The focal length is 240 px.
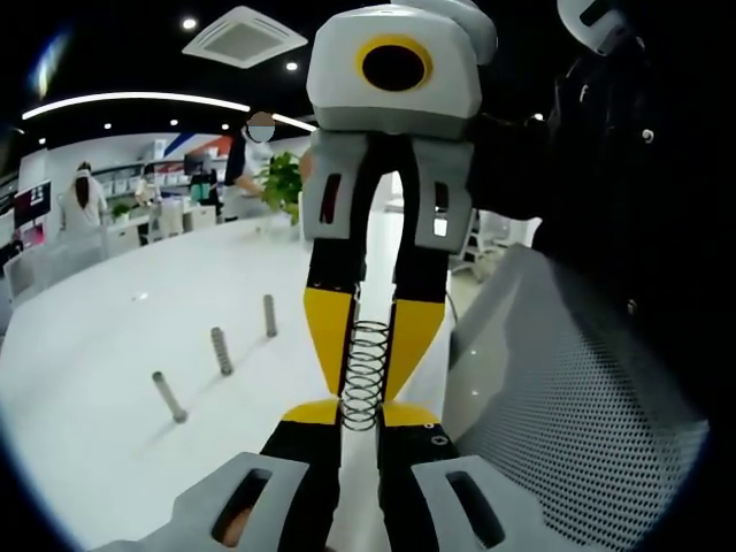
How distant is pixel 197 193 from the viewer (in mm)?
3089

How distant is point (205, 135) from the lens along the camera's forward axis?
333.2cm

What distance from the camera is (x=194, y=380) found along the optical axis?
210mm

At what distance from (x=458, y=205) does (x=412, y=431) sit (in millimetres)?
95

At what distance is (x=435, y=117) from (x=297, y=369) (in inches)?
10.36

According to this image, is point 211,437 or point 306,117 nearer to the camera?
point 211,437

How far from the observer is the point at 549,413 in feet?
0.39

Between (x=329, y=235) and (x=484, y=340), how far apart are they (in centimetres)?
24.2

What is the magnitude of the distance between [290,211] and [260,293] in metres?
0.45

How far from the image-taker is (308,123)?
434.0cm

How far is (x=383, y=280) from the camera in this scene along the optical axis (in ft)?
1.75

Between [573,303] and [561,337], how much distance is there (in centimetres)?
3.3

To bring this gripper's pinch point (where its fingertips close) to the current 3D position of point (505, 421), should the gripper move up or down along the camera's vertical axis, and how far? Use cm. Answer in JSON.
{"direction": "down", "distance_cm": 5.6}

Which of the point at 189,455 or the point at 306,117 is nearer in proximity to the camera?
the point at 189,455

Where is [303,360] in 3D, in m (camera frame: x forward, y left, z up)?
(0.272, 0.073, -0.088)

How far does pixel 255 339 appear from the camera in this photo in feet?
0.98

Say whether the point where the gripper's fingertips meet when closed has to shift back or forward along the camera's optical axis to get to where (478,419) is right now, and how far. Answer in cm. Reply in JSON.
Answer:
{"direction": "forward", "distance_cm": 7.2}

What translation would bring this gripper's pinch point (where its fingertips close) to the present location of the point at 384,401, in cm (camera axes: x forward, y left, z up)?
(-1.7, -0.5, 0.7)

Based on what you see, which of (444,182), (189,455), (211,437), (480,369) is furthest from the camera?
(480,369)

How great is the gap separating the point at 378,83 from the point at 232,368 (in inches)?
11.40

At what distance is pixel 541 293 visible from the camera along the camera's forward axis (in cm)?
20.2

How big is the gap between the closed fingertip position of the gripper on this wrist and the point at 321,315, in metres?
0.05

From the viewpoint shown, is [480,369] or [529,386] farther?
[480,369]

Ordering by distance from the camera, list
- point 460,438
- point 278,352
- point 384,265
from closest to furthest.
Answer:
point 460,438, point 278,352, point 384,265

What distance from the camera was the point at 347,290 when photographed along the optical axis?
0.10 meters

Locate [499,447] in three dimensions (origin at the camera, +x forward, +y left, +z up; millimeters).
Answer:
(141, -108, -130)

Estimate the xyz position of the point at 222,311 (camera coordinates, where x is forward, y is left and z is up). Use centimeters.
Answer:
(35.4, 23.6, -4.2)
